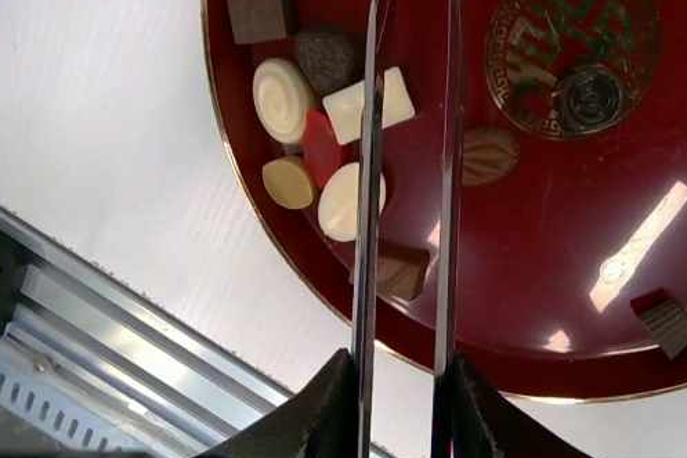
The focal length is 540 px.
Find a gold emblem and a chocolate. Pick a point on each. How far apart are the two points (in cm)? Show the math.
Gold emblem: at (572, 47), depth ≈ 22.0 cm
Chocolate: at (260, 10), depth ≈ 22.1 cm
Difference in the image plane ≈ 12.9 cm
Depth difference = 22.1 − 22.0 = 0.1 cm
Total distance = √(difference in the image plane² + depth difference²) = √(12.9² + 0.1²) = 12.9 cm
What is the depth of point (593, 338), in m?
0.262
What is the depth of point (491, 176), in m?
0.230
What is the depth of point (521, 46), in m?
0.223
